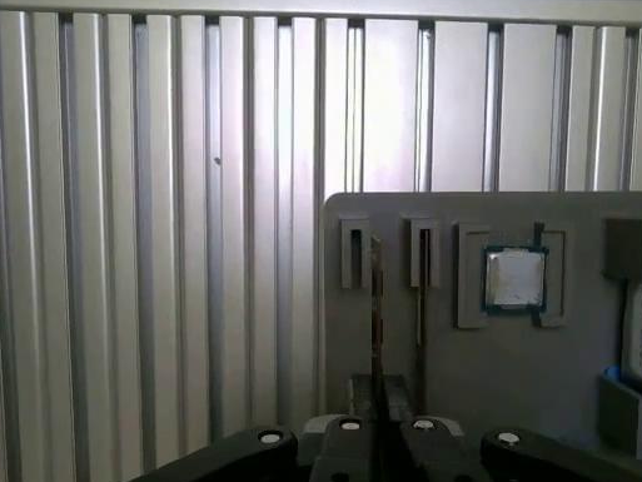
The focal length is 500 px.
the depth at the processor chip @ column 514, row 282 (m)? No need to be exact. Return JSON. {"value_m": 0.26}
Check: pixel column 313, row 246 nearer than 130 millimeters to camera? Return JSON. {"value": false}
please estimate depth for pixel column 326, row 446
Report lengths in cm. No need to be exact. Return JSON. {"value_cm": 10}
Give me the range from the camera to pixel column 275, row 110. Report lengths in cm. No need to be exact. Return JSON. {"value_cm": 28}
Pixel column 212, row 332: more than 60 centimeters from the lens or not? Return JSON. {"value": false}
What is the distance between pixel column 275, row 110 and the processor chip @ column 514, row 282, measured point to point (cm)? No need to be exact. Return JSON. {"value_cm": 16}
